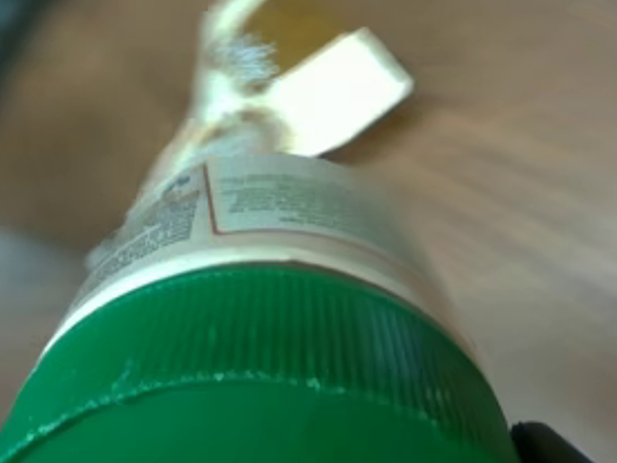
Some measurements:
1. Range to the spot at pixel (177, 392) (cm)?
6.4 cm
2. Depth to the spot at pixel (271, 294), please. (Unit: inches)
3.0 in
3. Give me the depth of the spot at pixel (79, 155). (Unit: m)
0.550 m
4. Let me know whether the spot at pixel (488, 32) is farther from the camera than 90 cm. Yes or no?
No
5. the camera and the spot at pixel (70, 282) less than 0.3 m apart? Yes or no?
No
